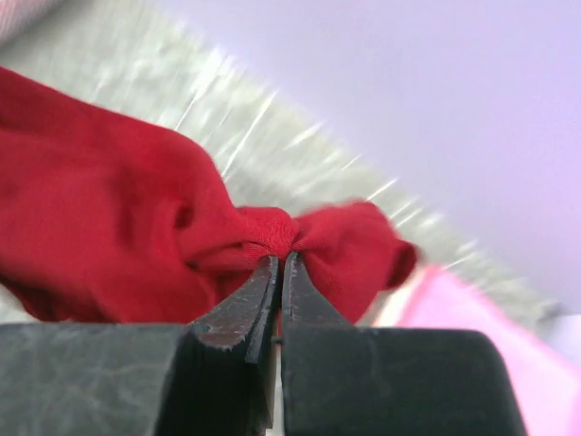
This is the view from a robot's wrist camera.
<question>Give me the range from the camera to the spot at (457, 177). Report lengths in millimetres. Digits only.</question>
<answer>517</answer>
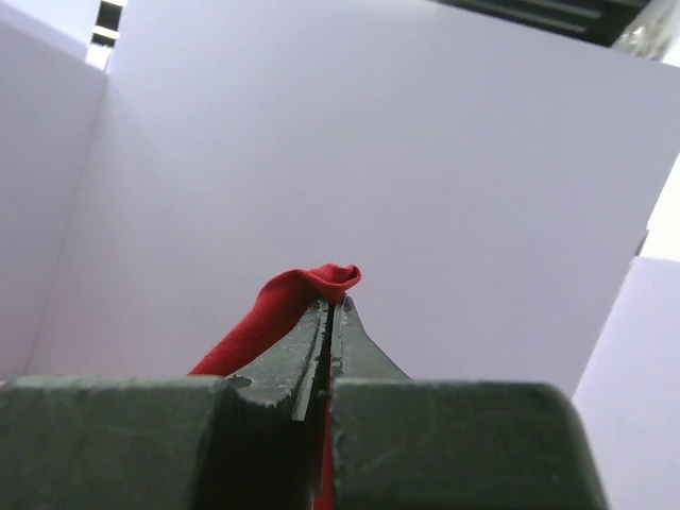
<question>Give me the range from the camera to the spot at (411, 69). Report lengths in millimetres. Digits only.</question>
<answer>784</answer>
